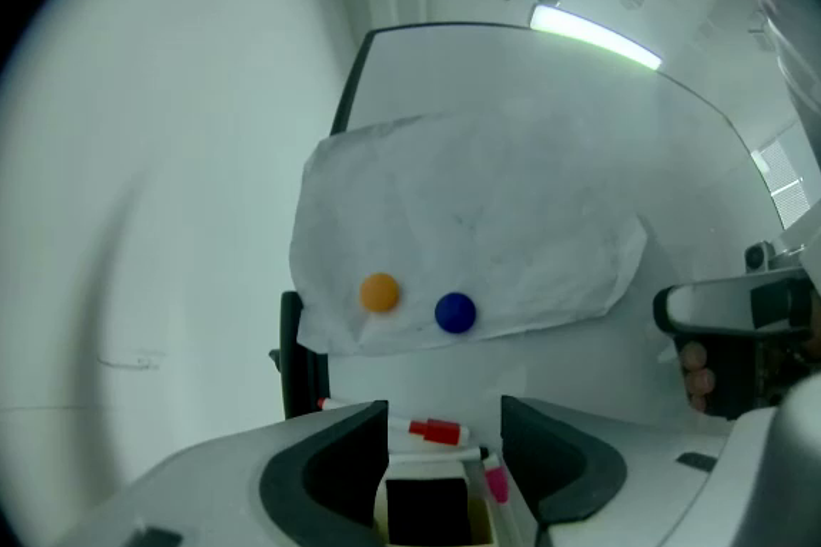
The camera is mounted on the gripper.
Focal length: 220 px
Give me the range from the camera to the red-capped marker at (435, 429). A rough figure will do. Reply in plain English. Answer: Estimated at 136 mm.
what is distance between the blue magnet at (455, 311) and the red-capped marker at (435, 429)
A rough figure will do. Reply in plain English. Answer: Roughly 84 mm in a straight line.
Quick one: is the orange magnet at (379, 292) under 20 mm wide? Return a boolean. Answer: false
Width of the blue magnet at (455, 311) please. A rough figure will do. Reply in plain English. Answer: About 29 mm across.
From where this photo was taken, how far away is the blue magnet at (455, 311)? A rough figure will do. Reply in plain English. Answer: It's 150 mm away.
